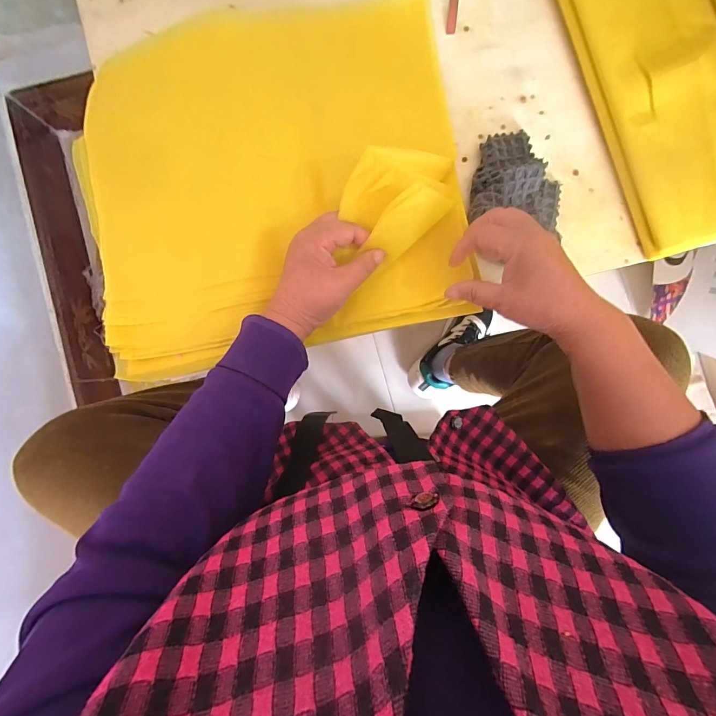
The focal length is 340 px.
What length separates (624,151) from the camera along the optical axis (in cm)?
37.1

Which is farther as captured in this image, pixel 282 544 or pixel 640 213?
pixel 640 213

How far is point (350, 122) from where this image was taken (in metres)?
0.337

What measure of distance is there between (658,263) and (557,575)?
882 millimetres

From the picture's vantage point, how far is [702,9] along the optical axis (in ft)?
1.172

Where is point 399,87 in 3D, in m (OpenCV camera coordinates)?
(0.041, -0.269, 0.332)

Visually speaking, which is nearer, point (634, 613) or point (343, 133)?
point (634, 613)

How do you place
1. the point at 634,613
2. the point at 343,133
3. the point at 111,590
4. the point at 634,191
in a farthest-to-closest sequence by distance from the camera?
the point at 634,191 > the point at 343,133 > the point at 111,590 > the point at 634,613

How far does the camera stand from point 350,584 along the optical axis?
6.60 inches

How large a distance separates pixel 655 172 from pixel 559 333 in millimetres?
264

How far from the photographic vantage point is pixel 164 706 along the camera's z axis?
135mm

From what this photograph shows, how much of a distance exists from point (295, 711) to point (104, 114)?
0.502 m

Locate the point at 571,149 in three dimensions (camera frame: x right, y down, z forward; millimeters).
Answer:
(249, -244, 389)

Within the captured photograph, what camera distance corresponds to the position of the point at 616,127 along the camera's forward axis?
36.8 centimetres

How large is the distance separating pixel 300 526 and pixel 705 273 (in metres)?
0.879

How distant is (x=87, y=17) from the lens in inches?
15.98

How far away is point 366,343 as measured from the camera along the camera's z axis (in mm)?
798

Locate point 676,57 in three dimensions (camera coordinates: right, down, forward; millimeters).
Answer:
(347, -328, 359)

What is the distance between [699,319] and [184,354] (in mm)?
914

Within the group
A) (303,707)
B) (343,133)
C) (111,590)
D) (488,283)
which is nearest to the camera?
(303,707)

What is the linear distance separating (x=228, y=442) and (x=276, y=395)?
5.3 cm

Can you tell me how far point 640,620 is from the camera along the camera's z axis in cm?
15.6
